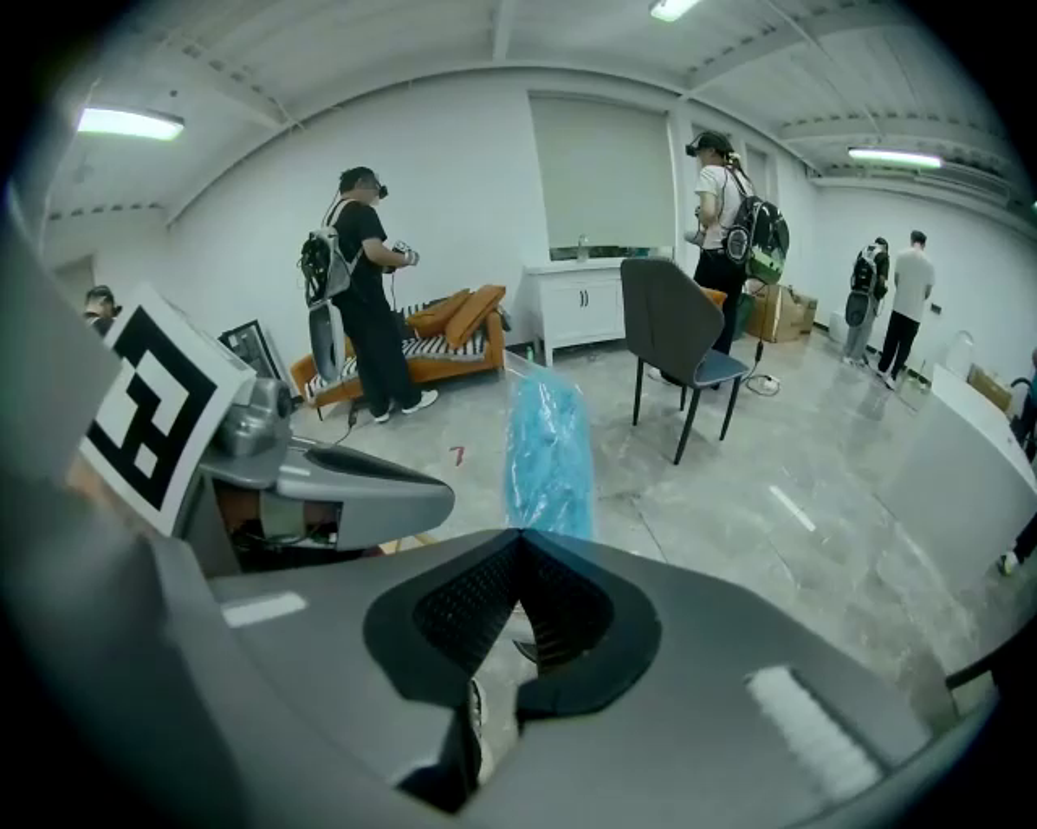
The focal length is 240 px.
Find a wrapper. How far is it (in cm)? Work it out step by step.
Position in the image: (548, 455)
Edge pixels: (507, 445), (590, 445)
Size in pixels = 590 - 507 = 83 px
Actual size ≈ 4.6 cm
Depth = focal length * actual size / size in pixels = 240 * 4.6 / 83 = 13.3 cm
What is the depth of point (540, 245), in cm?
190.1
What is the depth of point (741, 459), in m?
0.903
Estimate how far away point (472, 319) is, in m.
1.505
